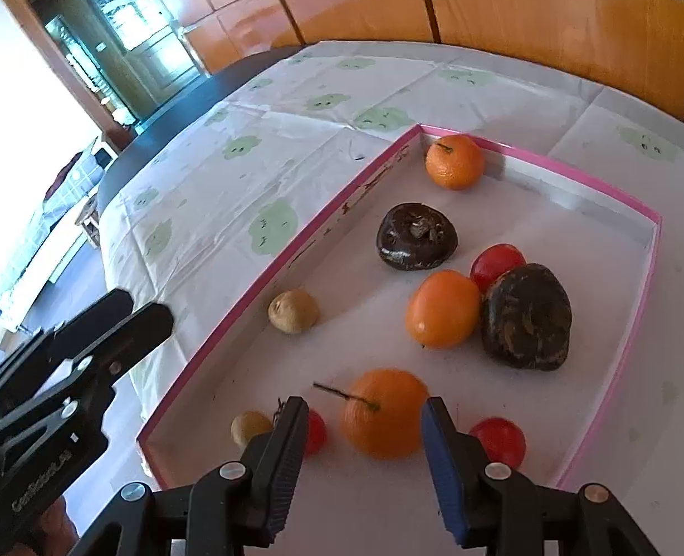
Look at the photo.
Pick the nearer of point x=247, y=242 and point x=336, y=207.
point x=336, y=207

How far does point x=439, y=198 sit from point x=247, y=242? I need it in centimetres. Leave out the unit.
15.7

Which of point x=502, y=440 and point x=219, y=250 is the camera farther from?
point x=219, y=250

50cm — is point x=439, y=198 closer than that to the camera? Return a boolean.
true

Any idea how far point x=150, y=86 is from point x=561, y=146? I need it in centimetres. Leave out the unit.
445.6

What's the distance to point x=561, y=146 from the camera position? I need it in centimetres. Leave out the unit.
22.5

